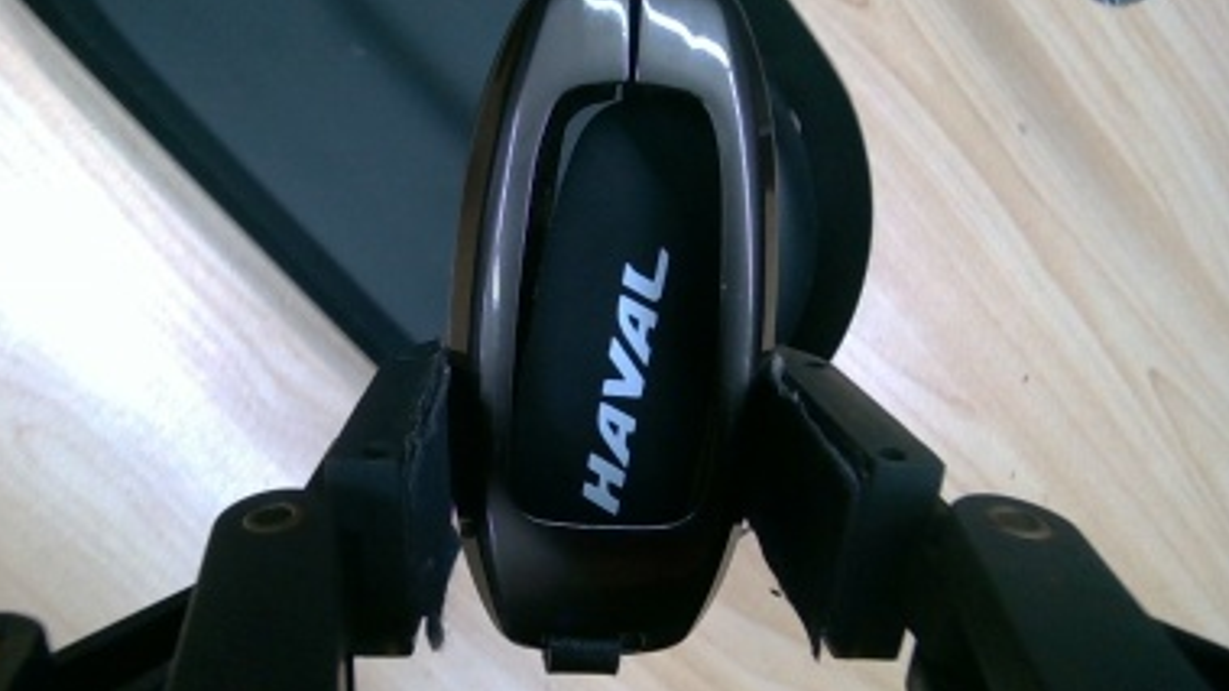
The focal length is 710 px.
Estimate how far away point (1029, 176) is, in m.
0.25
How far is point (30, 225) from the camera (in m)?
0.20
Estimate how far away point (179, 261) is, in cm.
21.1
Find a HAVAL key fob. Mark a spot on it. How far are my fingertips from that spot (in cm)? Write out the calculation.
Where the fingertips would meet: at (599, 413), depth ≈ 11.2 cm
HAVAL key fob: at (614, 267), depth ≈ 8.1 cm
Ahead = object depth − fingertip depth = 8.1 − 11.2 = -3.1 cm
Right of the fingertips ≈ -0.1 cm
Down from the fingertips ≈ -1.9 cm
Total distance = √(ahead² + right² + down²) = √((-3.1)² + (-0.1)² + (-1.9)²) = 3.6 cm
